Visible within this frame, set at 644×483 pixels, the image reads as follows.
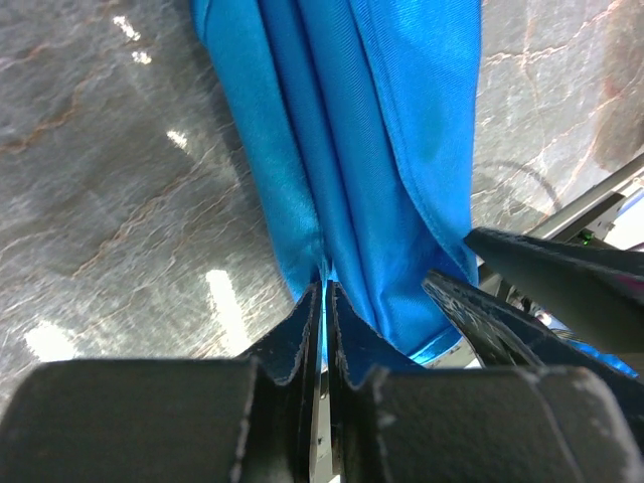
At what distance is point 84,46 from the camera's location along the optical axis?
0.082m

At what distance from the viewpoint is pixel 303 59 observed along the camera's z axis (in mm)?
105

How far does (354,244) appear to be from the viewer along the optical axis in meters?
0.142

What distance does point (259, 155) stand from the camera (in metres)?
0.112

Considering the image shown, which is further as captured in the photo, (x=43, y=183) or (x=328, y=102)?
(x=328, y=102)

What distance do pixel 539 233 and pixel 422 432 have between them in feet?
1.079

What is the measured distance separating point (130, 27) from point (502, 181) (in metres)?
0.207

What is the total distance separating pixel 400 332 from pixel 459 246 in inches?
1.77

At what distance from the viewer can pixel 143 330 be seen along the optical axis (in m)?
0.127

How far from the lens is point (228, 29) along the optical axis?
92 mm

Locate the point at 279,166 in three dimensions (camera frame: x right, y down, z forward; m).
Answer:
(-0.014, -0.023, 0.117)

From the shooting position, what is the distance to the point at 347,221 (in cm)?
13.7

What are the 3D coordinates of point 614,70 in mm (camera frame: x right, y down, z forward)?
(184, -111, 251)

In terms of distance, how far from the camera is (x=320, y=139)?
0.383 ft

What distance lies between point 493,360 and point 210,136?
0.387 feet

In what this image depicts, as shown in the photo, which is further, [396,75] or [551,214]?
[551,214]

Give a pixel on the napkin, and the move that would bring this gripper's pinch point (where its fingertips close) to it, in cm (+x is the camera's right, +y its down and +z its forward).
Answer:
(373, 151), offset (1.6, -4.7, -2.7)
